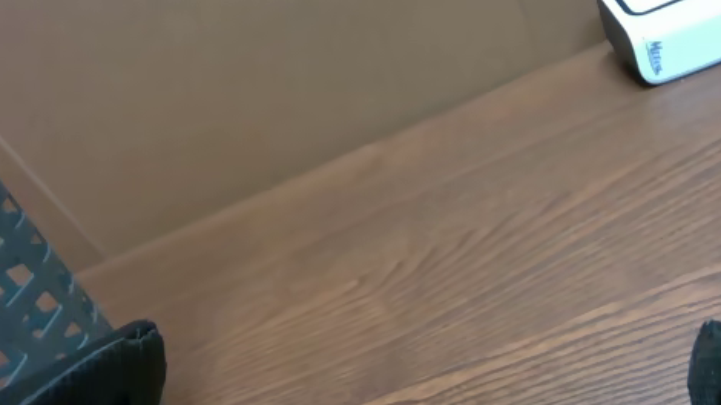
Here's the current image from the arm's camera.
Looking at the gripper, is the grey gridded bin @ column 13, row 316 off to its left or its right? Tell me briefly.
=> Looks like left.
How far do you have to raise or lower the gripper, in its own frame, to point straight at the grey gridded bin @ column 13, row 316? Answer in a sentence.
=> Move 3.5 in down.
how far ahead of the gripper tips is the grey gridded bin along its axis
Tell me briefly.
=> 4.2 in forward.
